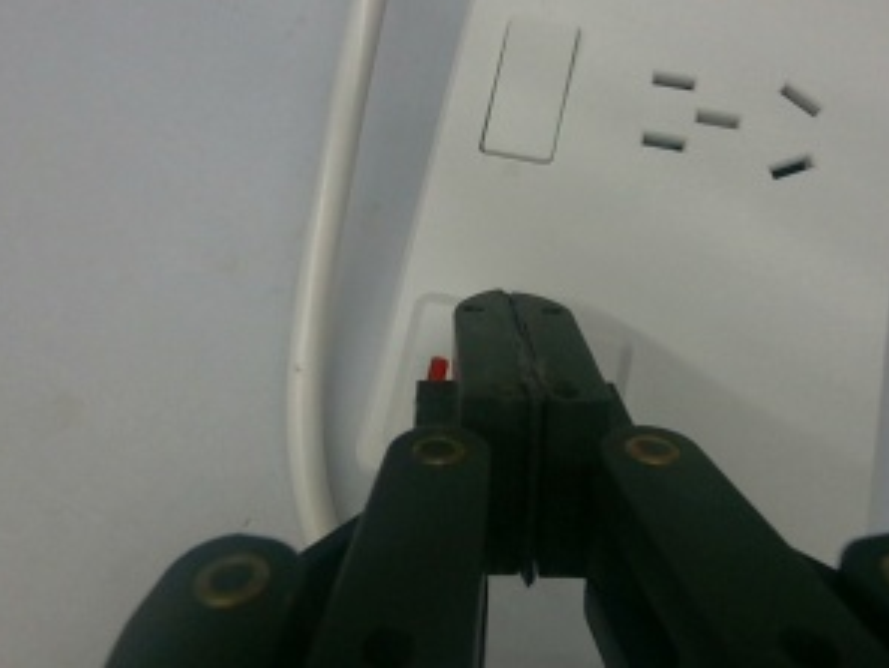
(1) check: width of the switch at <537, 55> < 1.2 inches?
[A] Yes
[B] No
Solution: [A]
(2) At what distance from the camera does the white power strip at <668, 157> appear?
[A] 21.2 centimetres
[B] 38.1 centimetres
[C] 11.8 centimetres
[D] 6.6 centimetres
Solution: [C]
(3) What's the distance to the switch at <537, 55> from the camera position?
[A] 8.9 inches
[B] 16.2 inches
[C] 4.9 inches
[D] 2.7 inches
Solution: [C]
